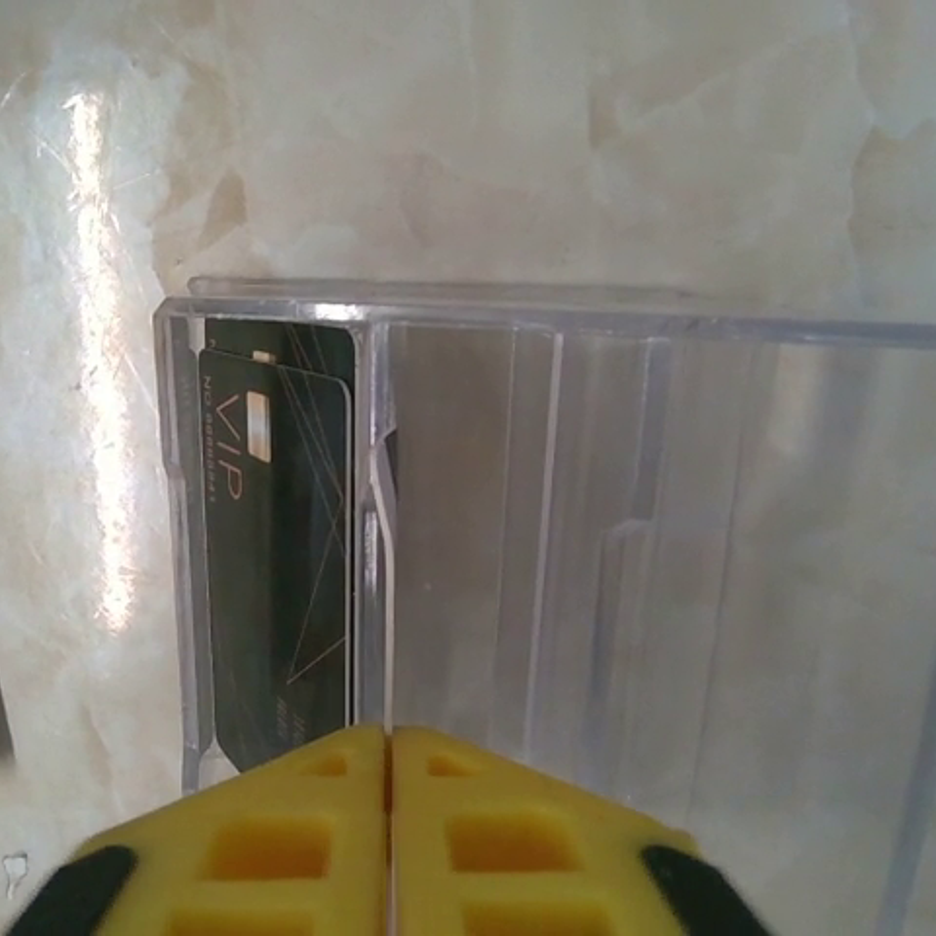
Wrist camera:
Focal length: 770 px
The in-plane displacement between the gripper axis and the card at (279,566) amounts to 18 mm left and 4 mm up.
The remaining forward travel before the fingers are even with the card at (279,566) is 39 mm.
